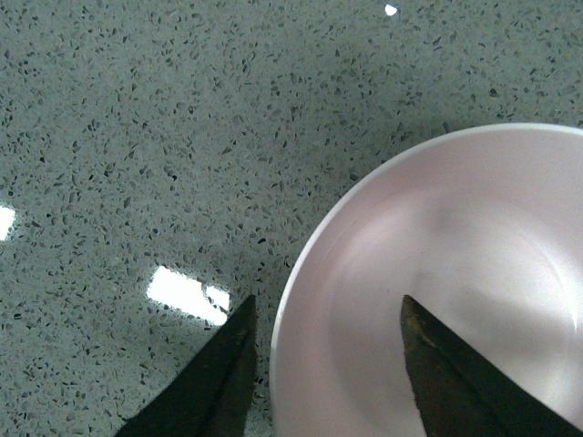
(1) Find the distance between point [264, 218] and the camera. (in centimeters) Format: JSON
Solution: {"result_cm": 12.9}
(2) At what distance from the camera does the bowl at [473, 256] appear in centimeters? Format: JSON
Solution: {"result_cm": 12.4}
(3) distance from camera to point [500, 291] in centimeters? Format: JSON
Solution: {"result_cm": 12.2}
(4) What distance is point [464, 140] from the camera at in centimeters? Format: JSON
Solution: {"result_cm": 8.4}
(5) Ranking point [547, 177] and point [159, 135] by distance from the camera, which comes out farther? Format: JSON
Solution: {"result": "point [159, 135]"}
(6) What is the depth value of point [566, 308] in centimeters? Format: JSON
Solution: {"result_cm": 11.9}
(7) Could you estimate how far point [189, 342] is from the camera in centimeters? Format: JSON
Solution: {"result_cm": 12.8}
(8) Tell me the distance between point [264, 218] and the bowl at [473, 256]. (in centimeters) Format: JSON
Solution: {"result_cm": 7.3}
